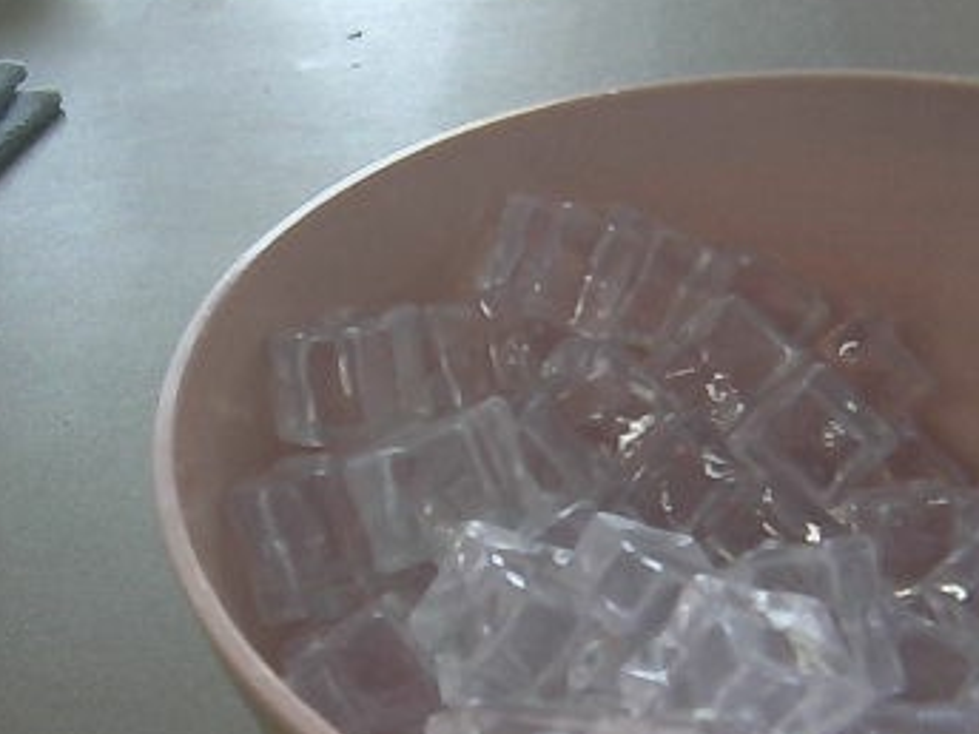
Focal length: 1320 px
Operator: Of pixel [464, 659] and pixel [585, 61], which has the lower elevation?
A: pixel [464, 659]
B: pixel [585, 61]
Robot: B
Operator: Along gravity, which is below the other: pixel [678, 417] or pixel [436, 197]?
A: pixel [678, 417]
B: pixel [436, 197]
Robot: A
